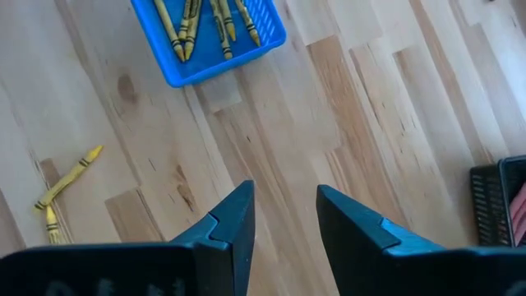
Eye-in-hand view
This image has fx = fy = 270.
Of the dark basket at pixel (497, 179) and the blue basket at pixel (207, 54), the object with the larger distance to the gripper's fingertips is the dark basket.
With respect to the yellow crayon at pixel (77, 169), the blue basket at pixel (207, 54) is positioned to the right in the frame.
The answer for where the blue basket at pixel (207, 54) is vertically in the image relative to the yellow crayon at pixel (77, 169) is up.
